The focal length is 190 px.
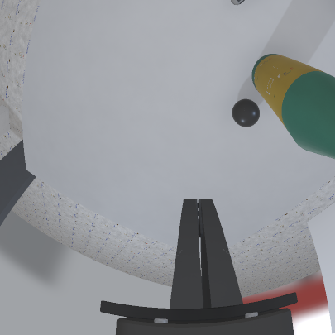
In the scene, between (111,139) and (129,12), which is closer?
(129,12)

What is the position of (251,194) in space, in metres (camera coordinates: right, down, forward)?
(0.175, 0.059, 0.360)

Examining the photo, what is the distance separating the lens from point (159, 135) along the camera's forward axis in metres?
0.309

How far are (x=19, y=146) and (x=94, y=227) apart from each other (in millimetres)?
1542

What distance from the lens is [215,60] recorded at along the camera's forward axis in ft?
0.703

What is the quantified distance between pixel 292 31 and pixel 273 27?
2.9 centimetres

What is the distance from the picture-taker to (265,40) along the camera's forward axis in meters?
0.178

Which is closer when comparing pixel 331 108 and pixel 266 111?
pixel 331 108

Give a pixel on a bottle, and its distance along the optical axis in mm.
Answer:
[320,115], 86 mm

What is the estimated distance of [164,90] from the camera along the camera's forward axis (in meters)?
0.257

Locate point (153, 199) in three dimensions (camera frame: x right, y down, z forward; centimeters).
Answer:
(-3.3, 7.4, 42.3)

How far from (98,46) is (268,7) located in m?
0.245

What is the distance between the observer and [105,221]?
90.54 inches

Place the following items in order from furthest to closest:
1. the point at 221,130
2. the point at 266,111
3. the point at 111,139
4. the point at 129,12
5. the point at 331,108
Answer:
the point at 111,139, the point at 221,130, the point at 266,111, the point at 129,12, the point at 331,108

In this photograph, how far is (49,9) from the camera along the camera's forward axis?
18.5 cm

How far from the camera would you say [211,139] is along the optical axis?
0.295 m

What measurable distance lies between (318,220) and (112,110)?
2.240 metres

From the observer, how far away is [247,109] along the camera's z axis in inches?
8.47

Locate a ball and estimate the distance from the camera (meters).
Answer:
[245,113], 0.217 meters
